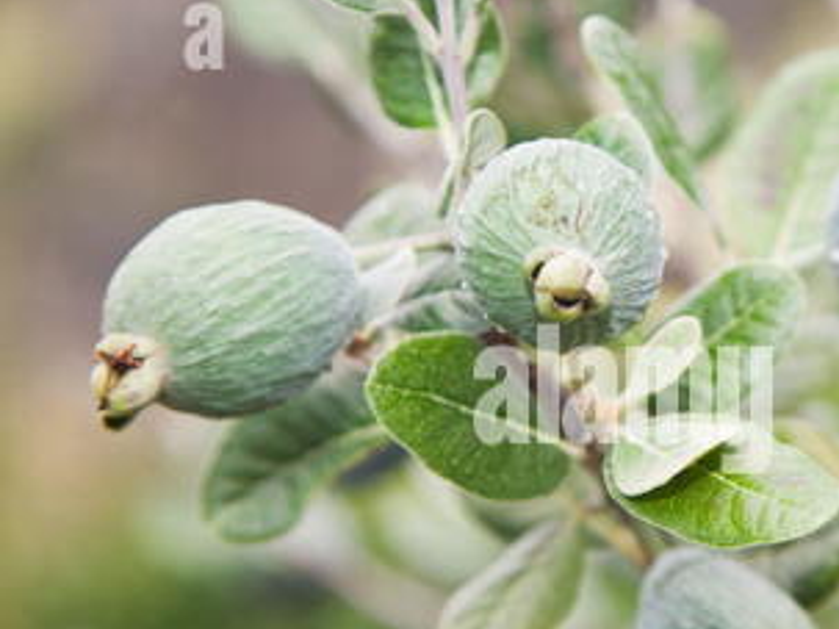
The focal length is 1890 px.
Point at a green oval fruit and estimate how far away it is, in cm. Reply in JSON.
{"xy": [225, 311], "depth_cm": 31.3}
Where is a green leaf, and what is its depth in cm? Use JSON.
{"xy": [740, 494], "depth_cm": 31.5}
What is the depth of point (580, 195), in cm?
30.0
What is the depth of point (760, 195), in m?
0.40
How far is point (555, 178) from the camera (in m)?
0.30
